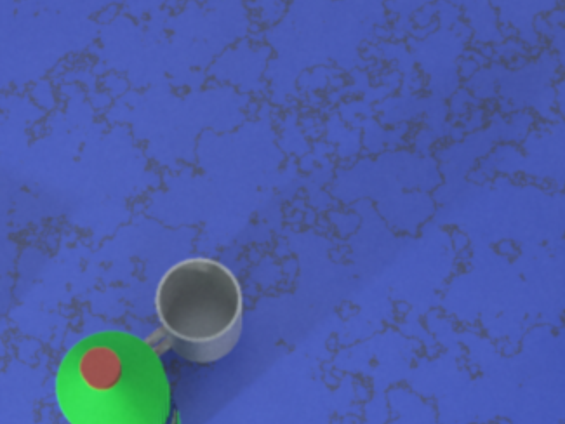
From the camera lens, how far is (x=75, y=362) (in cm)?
99.5

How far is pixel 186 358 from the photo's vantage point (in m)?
1.26

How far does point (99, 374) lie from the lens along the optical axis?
94.5cm

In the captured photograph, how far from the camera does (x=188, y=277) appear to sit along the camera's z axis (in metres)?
1.24

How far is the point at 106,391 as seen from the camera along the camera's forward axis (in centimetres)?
96.3

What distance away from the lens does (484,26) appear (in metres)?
1.38

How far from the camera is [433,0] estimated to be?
138.4 centimetres
